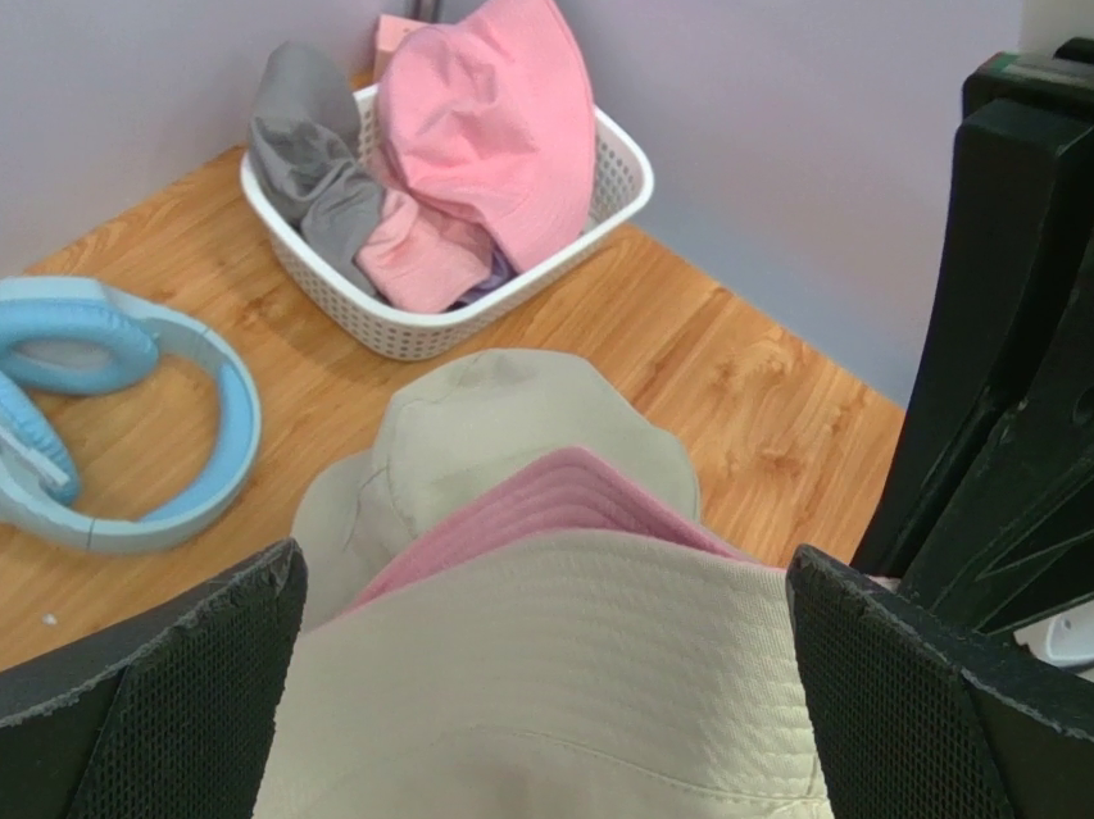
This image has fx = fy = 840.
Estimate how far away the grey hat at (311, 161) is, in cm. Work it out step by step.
True size ≈ 20.1 cm
Endpoints: (275, 50), (351, 282)
Apparent size = √((351 - 275)² + (282 - 50)²) = 244 px
Depth = focal length × true size / apparent size = 840 × 20.1 / 244 = 69.2 cm
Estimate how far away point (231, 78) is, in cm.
72.5
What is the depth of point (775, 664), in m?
0.18
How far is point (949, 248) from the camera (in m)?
0.16
